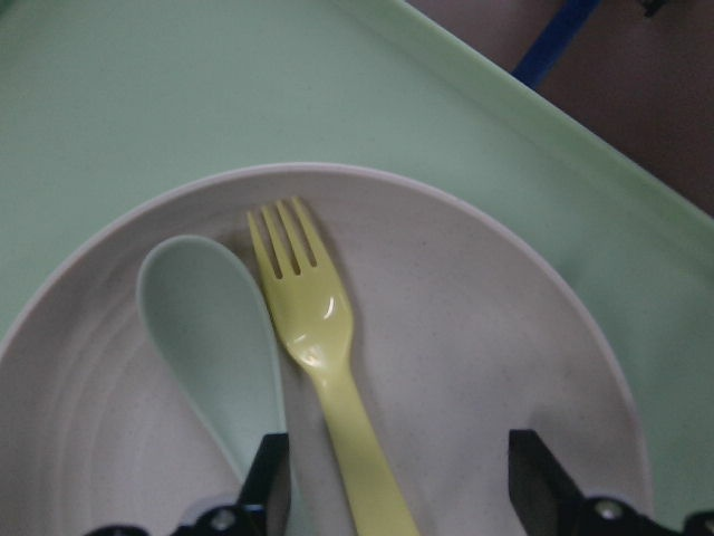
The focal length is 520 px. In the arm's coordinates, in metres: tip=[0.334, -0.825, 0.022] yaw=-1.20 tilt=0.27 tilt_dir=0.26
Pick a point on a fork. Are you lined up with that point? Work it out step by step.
Fork: at (304, 289)
Where the gripper would land: (393, 446)
Gap right in the picture ≈ -0.029 m
Gap up in the picture ≈ 0.053 m
Picture right, in the arm's axes = (cos(yaw), sin(yaw)) = (cos(-1.20), sin(-1.20)) = (0.362, -0.932)
Picture up, in the arm's axes = (-sin(yaw), cos(yaw)) = (0.932, 0.362)
Move = gap right × picture right + gap up × picture up = -0.029 × (0.362, -0.932) + 0.053 × (0.932, 0.362) = (0.039, 0.046) m
New position = tip + move = (0.334, -0.825) + (0.039, 0.046) = (0.373, -0.779) m
Length of the move = √(0.039² + 0.046²) = 0.060 m
Lined up (within 0.02 m)? 0.060 ≥ 0.02, so no
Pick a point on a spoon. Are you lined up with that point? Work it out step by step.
Spoon: at (202, 306)
Where the gripper would land: (393, 446)
Gap right in the picture ≈ -0.064 m
Gap up in the picture ≈ 0.048 m
Picture right, in the arm's axes = (cos(yaw), sin(yaw)) = (cos(-1.20), sin(-1.20)) = (0.362, -0.932)
Picture up, in the arm's axes = (-sin(yaw), cos(yaw)) = (0.932, 0.362)
Move = gap right × picture right + gap up × picture up = -0.064 × (0.362, -0.932) + 0.048 × (0.932, 0.362) = (0.022, 0.077) m
New position = tip + move = (0.334, -0.825) + (0.022, 0.077) = (0.356, -0.748) m
Length of the move = √(0.022² + 0.077²) = 0.080 m
Lined up (within 0.02 m)? 0.080 ≥ 0.02, so no
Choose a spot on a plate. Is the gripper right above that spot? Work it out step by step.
Plate: at (476, 346)
Where the gripper would land: (393, 446)
Gap right in the picture ≈ 0.030 m
Gap up in the picture ≈ 0.032 m
Picture right, in the arm's axes = (cos(yaw), sin(yaw)) = (cos(-1.20), sin(-1.20)) = (0.362, -0.932)
Picture up, in the arm's axes = (-sin(yaw), cos(yaw)) = (0.932, 0.362)
Move = gap right × picture right + gap up × picture up = 0.030 × (0.362, -0.932) + 0.032 × (0.932, 0.362) = (0.041, -0.016) m
New position = tip + move = (0.334, -0.825) + (0.041, -0.016) = (0.375, -0.841) m
Length of the move = √(0.041² + (-0.016)²) = 0.044 m
Lined up (within 0.02 m)? 0.044 ≥ 0.02, so no
